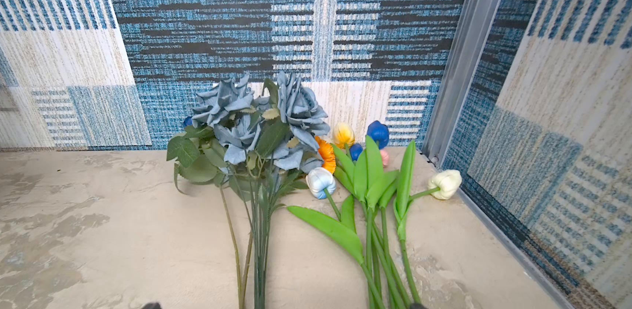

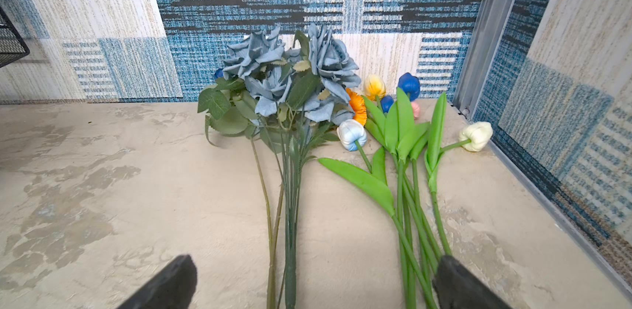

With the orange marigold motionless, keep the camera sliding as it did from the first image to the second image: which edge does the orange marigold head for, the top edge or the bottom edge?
the top edge
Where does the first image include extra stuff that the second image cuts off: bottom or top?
top
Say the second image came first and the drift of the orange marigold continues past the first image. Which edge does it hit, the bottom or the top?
the bottom
